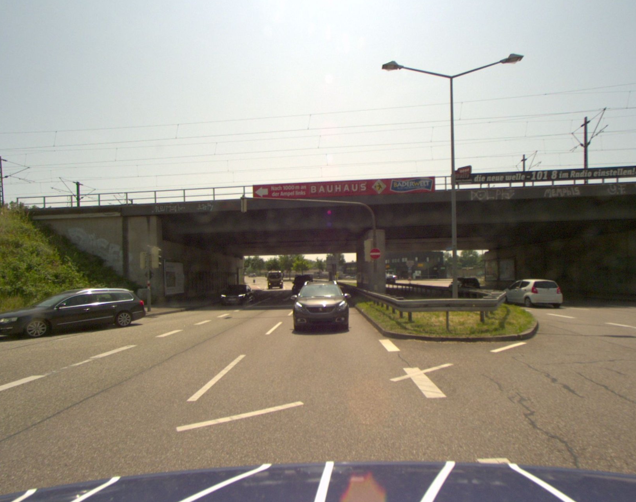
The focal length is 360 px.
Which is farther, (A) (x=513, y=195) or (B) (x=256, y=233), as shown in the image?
(B) (x=256, y=233)

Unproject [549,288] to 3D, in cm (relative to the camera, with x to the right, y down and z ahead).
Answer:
(1075, 173, 1614)

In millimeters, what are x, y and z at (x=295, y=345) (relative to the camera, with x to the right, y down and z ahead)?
(-591, 2458, 9063)

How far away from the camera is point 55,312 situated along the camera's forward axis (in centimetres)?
1180

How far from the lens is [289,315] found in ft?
55.3

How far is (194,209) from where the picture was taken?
25241mm

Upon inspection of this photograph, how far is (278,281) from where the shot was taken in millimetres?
56606

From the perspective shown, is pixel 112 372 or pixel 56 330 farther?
pixel 56 330

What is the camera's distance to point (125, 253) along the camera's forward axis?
26036 mm

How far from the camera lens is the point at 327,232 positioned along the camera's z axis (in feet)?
88.2

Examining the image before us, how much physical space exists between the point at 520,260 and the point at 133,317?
38.7m

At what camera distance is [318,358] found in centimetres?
756

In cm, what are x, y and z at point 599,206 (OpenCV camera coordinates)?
(1868, -293, 2340)

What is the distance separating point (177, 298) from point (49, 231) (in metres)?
9.86

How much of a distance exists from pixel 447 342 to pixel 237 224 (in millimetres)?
21439

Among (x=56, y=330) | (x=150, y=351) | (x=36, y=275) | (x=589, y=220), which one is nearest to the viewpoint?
(x=150, y=351)

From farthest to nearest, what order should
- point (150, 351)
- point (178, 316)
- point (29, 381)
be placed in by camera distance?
point (178, 316) → point (150, 351) → point (29, 381)

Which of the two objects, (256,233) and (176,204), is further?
(256,233)

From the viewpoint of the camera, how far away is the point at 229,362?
289 inches

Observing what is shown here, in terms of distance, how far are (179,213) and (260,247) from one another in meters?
14.9

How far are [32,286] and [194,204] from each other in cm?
1021

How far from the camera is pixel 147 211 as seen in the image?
84.3 ft

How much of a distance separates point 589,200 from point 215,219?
85.4 ft
